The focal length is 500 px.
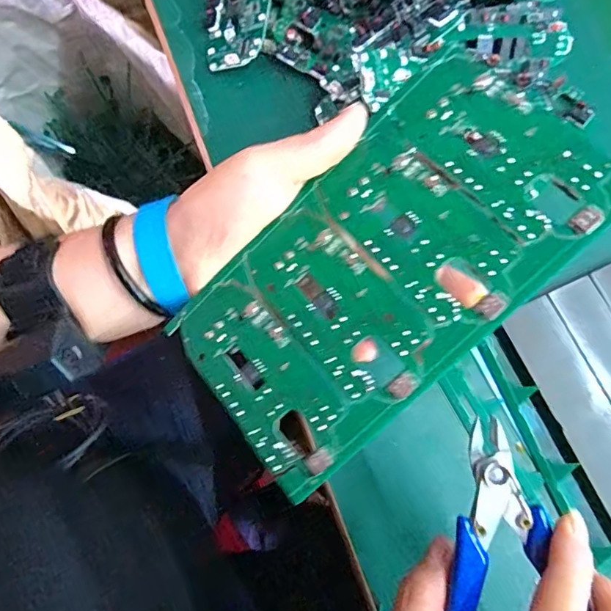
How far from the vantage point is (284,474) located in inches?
8.67

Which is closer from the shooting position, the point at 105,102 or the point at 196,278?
the point at 196,278

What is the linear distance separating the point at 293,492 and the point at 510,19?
319 mm

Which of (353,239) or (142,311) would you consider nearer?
(353,239)

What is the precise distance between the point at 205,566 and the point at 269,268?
0.310 metres

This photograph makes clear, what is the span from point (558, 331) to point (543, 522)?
0.141 m

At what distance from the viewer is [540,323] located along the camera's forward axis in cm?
31.4

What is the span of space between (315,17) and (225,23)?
64 mm

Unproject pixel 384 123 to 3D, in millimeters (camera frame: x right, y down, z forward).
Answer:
(36, -85, 241)

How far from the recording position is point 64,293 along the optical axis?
0.848 ft

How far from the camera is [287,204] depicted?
242 mm

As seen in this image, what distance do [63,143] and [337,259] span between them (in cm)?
66.2

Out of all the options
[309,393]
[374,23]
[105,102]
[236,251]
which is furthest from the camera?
[105,102]

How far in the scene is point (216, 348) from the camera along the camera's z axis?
0.242 meters

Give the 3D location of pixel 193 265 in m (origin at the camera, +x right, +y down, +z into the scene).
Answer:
(-0.057, -0.020, 0.248)

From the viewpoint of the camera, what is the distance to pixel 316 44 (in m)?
0.352

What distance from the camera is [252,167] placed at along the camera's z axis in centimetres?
22.9

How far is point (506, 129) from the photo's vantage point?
0.223 metres

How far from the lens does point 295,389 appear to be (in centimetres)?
22.7

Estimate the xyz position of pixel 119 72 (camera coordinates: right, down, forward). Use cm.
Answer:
(-26.7, -33.1, 71.4)

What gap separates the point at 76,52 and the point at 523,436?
70.8 cm

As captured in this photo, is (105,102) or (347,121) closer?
(347,121)

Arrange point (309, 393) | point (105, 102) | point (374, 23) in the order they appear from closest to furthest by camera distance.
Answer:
1. point (309, 393)
2. point (374, 23)
3. point (105, 102)
